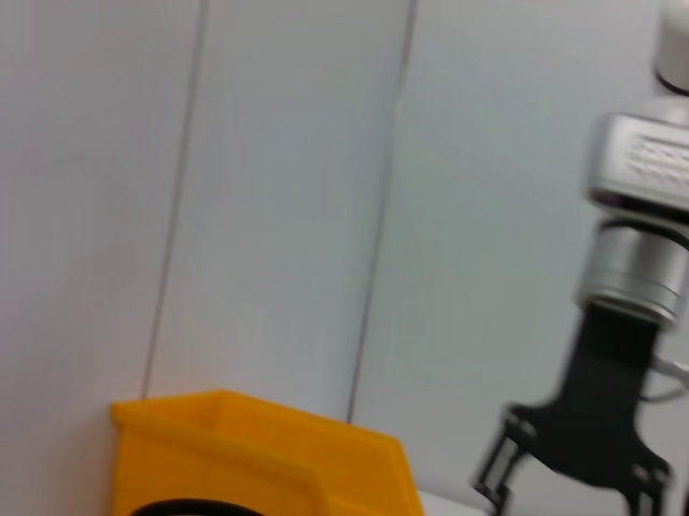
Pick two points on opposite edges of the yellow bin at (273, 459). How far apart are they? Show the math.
Physical size ≈ 22.2 cm
Edge pixels: (118, 453), (403, 453)
Size in the image = 403 - 118 = 285 px
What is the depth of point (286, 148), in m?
0.666
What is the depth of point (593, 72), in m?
0.793
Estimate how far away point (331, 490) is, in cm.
55.2
